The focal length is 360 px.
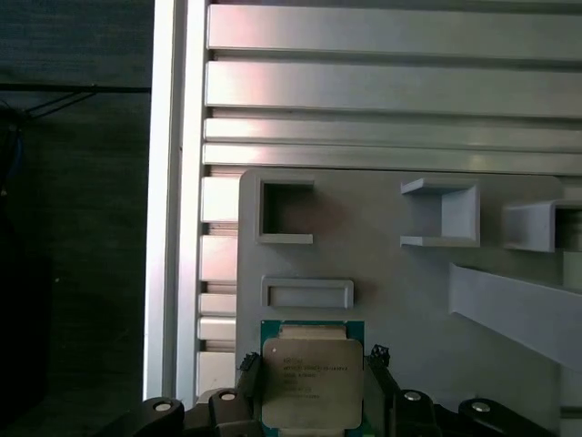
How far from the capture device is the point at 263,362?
15.5 cm

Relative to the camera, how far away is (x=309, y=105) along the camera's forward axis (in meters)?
0.247

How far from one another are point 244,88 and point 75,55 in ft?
3.782

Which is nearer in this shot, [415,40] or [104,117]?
[415,40]

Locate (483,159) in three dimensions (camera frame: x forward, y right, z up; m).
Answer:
(0.246, 0.133, 0.044)

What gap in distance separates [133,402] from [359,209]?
44.26 inches

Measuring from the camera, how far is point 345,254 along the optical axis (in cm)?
24.0

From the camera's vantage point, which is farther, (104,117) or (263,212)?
(104,117)

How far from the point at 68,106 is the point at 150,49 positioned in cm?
30.8

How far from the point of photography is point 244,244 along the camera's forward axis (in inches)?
9.50

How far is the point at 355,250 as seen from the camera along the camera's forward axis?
0.240m

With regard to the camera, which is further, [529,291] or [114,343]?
[114,343]

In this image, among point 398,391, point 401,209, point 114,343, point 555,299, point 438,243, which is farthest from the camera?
point 114,343

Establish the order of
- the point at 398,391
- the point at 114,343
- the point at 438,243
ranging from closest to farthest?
the point at 398,391
the point at 438,243
the point at 114,343

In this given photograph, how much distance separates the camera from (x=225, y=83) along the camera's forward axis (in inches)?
9.75

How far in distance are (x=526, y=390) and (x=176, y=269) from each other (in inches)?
9.91

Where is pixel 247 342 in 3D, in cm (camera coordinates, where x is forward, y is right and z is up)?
(23.9, -2.8, -7.9)

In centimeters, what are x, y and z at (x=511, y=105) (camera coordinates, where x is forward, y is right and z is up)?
(24.6, 15.3, 8.2)

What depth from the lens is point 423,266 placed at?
0.240m

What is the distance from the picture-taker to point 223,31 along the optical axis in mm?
248

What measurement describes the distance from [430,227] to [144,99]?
1.075 meters

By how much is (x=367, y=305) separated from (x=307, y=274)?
0.045m

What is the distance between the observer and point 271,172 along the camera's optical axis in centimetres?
24.2
